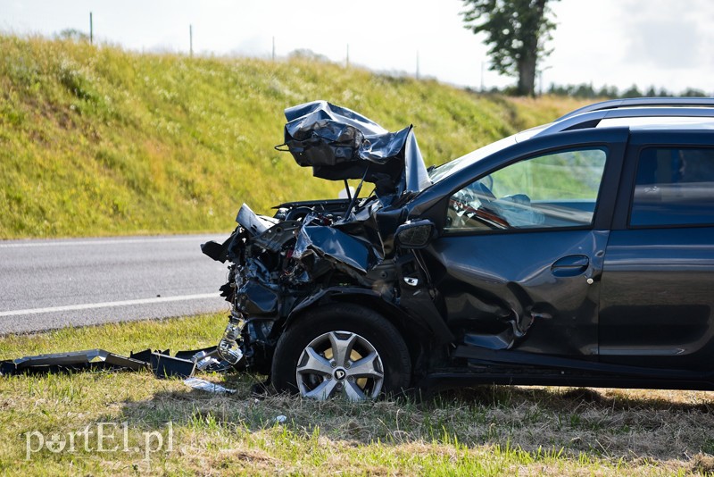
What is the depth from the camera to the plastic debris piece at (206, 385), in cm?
1087.1
